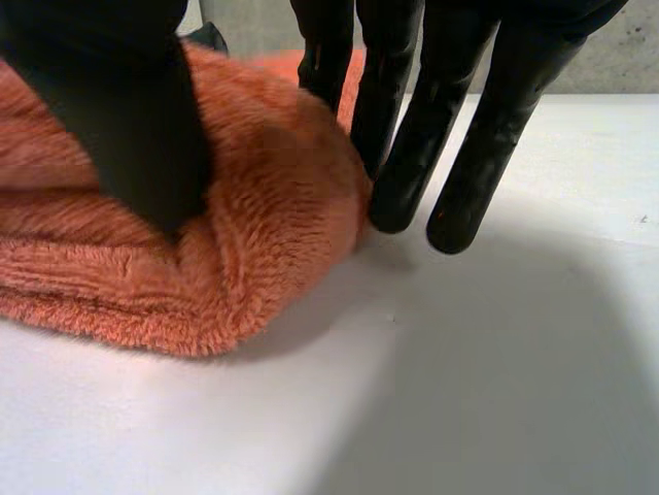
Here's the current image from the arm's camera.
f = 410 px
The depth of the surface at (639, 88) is 535 millimetres.
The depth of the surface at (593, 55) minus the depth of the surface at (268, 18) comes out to -249 millimetres.
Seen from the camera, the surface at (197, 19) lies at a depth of 863 millimetres.
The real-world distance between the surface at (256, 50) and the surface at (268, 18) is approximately 68 millimetres.
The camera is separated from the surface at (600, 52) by 543 millimetres.
